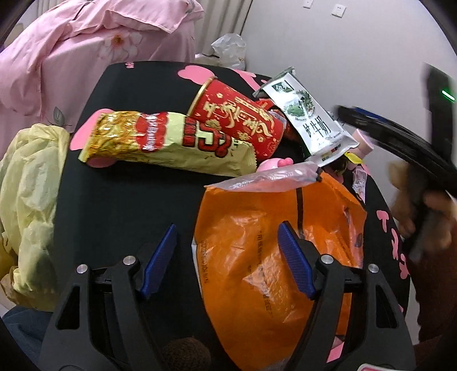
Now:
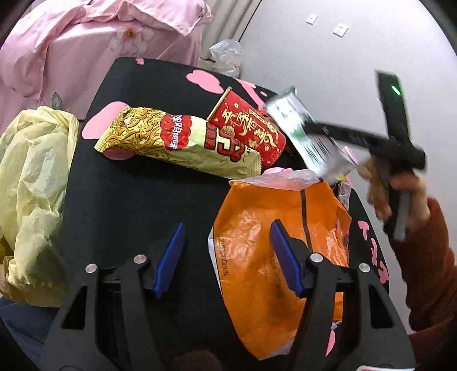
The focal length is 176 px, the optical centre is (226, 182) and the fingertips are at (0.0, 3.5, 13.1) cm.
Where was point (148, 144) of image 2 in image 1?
[123, 149]
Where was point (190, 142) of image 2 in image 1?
[167, 141]
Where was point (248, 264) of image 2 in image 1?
[229, 272]
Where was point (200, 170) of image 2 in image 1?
[186, 169]
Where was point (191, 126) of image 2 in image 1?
[167, 124]
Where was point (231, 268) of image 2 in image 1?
[211, 276]
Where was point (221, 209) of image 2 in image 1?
[199, 215]
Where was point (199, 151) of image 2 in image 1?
[178, 149]
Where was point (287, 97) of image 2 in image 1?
[283, 79]
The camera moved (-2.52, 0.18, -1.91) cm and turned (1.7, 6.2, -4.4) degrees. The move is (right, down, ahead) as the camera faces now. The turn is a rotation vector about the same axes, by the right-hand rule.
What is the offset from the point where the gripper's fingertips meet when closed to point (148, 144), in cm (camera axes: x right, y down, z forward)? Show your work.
Same point in image 1: (123, 149)
Lens distortion: too large to triangulate
Depth ≈ 12.4 cm
Right of the camera ≈ -6.0 cm
Down from the camera ≈ -3.0 cm
From the fingertips = (right, down, depth) - fingertips = (-6.0, -3.0, 12.4) - (0.0, 3.5, 13.1) = (-6.0, -6.5, -0.7) cm
Is that point where the fingertips would close? no
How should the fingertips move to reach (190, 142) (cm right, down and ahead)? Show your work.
Same point in image 1: (167, 141)
Lens distortion: small
Corrected for the turn = (167, 141) rotated by (-1.7, -6.2, 4.4) degrees = (149, 140)
Disparity in x = 149 - 190 = -41 px
Pixels from centre = 149 - 226 = -77 px
Depth = (focal length · move right - pixels from centre · move ahead) / disparity = (176 · (-2.52) - (-77) · (-1.91)) / (-41) = (-443.52 - 147.07) / (-41) = -590.59 / (-41) = 14.4 cm
Right of the camera = (x - centre x) · depth / focal length = (190 - 226) · 14.4 / 176 = -2.9 cm
Down from the camera = (y - centre y) · depth / focal length = (142 - 182) · 14.4 / 176 = -3.3 cm
From the fingertips = (right, down, depth) - fingertips = (-2.9, -3.3, 14.4) - (0.0, 3.5, 13.1) = (-2.9, -6.8, 1.3) cm
Is that point where the fingertips would close? no
